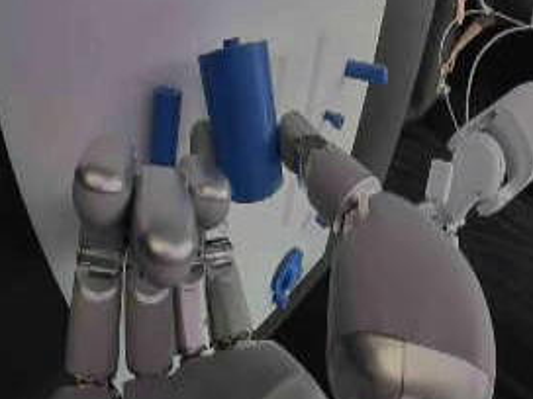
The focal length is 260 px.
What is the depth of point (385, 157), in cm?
60.1
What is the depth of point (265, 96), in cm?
11.2
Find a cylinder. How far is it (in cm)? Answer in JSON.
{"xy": [238, 77], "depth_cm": 10.4}
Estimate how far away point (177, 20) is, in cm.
12.0
